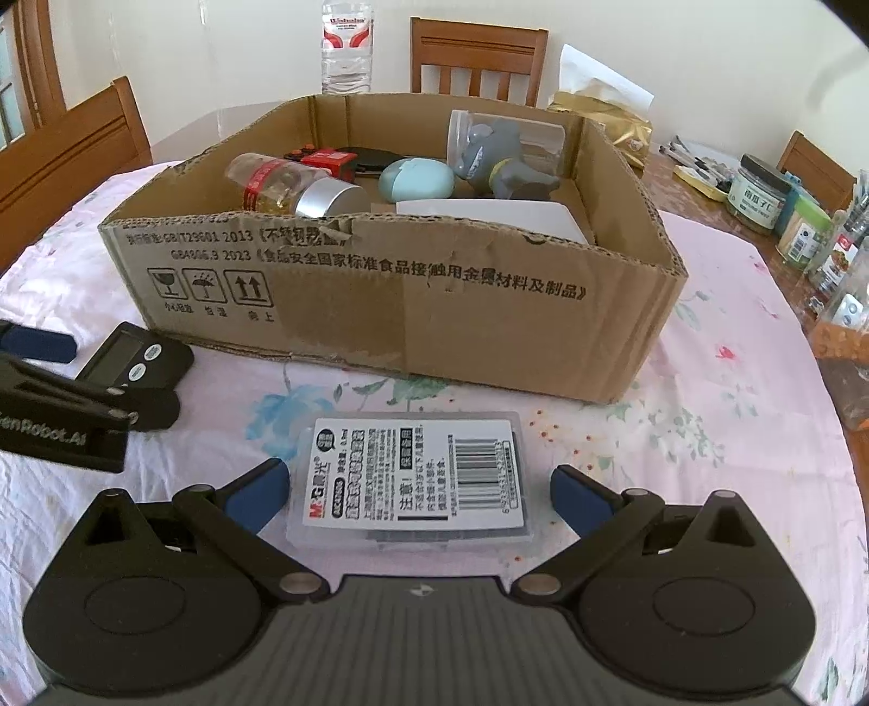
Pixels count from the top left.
The white barcode label at <375, 474>: how long? Answer: 7.7 cm
Figure out whether the box at <423, 295> or the white container at <541, 140> is nearer the camera. Answer: the box
Say the depth of the white barcode label at <375, 474>. Answer: 14.1 cm
